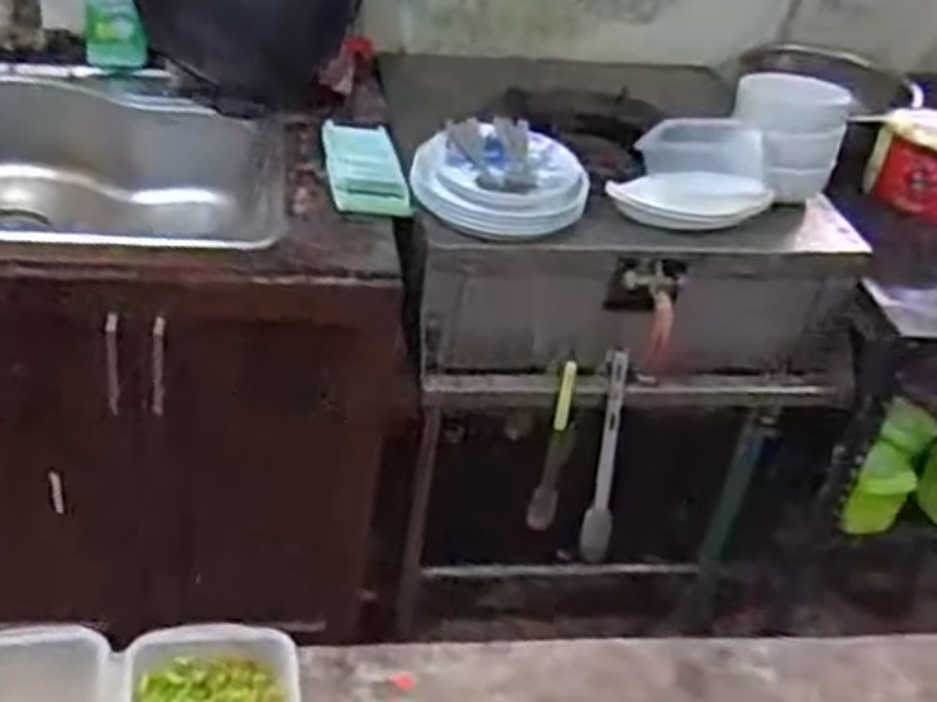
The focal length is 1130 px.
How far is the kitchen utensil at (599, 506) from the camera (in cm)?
145.5
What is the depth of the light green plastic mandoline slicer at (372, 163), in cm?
159.9
